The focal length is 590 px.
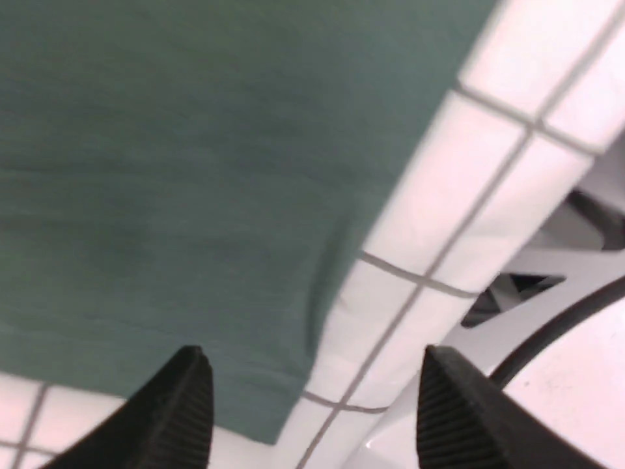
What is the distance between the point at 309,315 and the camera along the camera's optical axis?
15.0cm

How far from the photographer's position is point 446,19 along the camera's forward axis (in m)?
0.12

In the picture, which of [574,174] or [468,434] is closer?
[468,434]

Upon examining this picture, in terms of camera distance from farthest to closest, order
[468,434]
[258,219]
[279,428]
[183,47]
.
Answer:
1. [279,428]
2. [258,219]
3. [183,47]
4. [468,434]

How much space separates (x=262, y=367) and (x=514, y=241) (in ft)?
0.24

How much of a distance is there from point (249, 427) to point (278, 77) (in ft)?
0.32

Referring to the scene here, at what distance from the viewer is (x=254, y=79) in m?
0.12

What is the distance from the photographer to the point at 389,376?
166 millimetres

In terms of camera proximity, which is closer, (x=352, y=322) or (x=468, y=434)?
(x=468, y=434)

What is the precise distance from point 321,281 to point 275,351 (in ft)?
0.08

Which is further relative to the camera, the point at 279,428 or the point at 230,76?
the point at 279,428

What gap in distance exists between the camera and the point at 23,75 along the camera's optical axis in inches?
4.47

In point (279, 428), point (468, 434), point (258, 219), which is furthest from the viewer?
point (279, 428)

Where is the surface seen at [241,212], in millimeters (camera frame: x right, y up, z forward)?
(-16, 5, 134)

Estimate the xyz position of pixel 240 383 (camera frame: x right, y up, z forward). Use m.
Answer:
(-0.019, -0.040, 0.156)

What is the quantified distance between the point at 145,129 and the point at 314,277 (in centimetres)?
5.3

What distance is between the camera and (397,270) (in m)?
0.15

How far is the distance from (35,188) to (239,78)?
4.9 cm

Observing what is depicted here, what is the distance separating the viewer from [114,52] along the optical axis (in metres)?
0.11

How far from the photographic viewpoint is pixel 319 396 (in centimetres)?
16.5

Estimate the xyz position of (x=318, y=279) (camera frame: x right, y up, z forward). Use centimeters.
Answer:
(0.2, -1.1, 14.6)

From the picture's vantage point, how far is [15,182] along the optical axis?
0.405ft

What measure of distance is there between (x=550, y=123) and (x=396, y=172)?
0.04 meters
